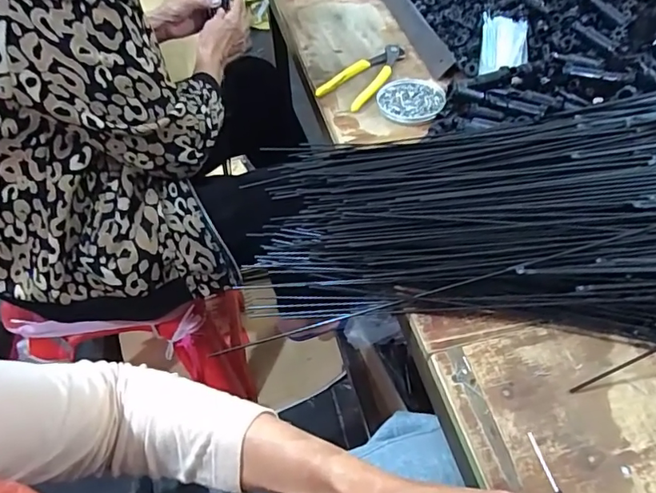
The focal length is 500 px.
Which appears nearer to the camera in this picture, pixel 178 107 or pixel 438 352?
pixel 438 352

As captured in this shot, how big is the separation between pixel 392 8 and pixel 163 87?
1.397 ft

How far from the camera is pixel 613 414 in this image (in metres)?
0.397

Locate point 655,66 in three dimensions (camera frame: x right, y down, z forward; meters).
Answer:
(0.408, -0.225, 0.624)

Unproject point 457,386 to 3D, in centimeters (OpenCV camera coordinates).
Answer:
(10.8, 11.7, 41.8)

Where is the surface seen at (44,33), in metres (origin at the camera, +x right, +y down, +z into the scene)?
(-0.290, -0.218, 0.511)

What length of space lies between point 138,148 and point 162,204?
103mm

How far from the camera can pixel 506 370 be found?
42.6 cm

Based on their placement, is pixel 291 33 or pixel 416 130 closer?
pixel 416 130

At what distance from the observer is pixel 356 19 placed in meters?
0.833

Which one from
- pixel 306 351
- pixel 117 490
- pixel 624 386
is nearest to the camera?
pixel 624 386

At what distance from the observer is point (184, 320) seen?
0.884 m

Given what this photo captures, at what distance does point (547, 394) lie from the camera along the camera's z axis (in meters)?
0.409

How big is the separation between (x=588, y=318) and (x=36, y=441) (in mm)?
436

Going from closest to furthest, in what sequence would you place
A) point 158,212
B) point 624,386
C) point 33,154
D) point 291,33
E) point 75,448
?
point 75,448 → point 624,386 → point 33,154 → point 158,212 → point 291,33

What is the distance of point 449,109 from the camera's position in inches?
25.21

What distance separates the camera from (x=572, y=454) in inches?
14.95

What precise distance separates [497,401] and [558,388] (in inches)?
2.11

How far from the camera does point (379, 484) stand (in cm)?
30.0

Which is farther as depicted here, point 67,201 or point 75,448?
point 67,201

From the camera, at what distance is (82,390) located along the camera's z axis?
0.354m

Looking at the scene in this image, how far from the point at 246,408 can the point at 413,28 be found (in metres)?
0.645

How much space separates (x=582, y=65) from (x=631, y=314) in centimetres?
35.3
